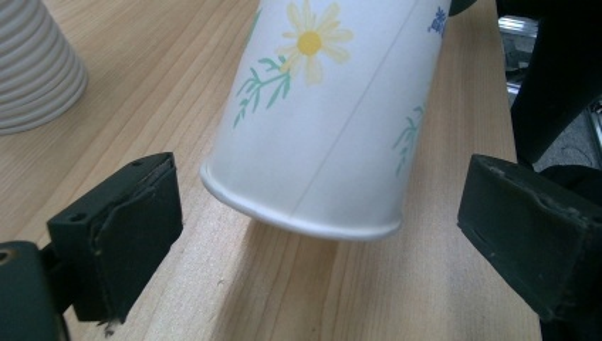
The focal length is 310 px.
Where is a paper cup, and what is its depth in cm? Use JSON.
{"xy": [305, 166], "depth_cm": 7.9}
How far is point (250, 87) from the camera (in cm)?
8.2
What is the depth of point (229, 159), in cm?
8.5
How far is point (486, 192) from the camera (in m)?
0.081
